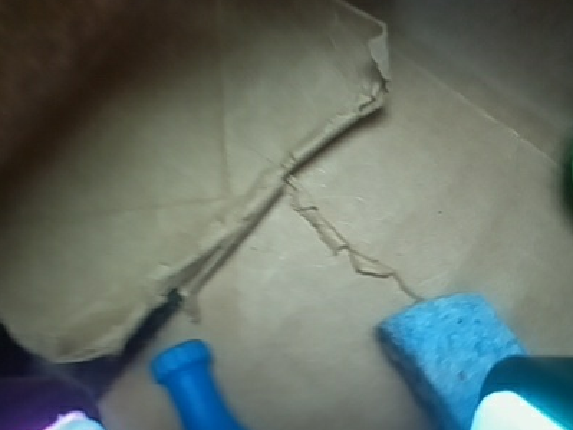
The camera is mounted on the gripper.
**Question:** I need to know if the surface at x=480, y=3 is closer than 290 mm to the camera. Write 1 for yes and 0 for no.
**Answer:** 1

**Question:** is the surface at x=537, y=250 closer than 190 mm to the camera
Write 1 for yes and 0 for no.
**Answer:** 1

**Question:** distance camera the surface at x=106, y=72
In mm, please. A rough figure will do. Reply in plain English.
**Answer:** 172 mm, roughly.

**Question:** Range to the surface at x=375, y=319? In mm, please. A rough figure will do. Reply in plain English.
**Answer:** Around 148 mm.

